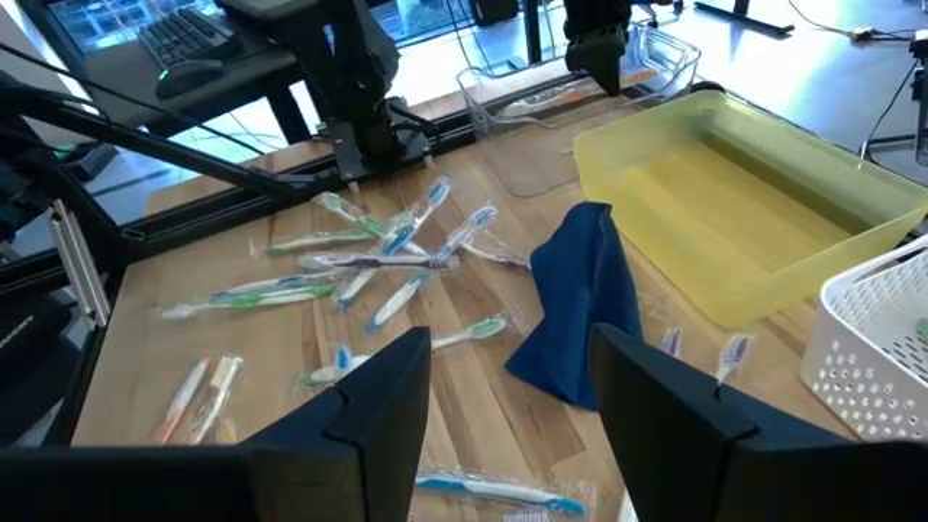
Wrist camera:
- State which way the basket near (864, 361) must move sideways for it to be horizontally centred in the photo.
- Left
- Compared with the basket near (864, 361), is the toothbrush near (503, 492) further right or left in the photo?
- Left
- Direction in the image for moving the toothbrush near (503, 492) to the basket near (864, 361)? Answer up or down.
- Up
